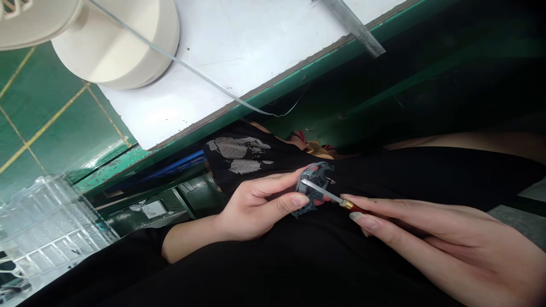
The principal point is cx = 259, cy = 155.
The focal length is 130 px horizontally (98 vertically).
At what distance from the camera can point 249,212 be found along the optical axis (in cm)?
15.5

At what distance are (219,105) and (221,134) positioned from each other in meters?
0.204

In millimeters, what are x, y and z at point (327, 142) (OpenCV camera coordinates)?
(444, -109, 874)

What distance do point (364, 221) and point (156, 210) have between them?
1.793 meters

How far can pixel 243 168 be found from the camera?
35.9cm

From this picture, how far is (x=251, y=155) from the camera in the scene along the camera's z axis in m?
0.373

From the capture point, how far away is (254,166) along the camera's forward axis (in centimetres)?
35.4

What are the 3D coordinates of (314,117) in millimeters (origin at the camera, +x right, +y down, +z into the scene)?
(346, -318, 852)

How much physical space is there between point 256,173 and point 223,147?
135mm

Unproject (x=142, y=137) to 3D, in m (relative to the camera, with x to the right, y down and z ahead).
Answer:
(-0.222, -0.043, 0.254)

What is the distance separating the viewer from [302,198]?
144mm

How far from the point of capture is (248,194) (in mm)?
166

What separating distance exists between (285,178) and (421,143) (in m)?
0.500

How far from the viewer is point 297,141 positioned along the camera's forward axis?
27.06 inches

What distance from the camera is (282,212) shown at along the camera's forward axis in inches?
5.93

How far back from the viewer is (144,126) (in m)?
0.248
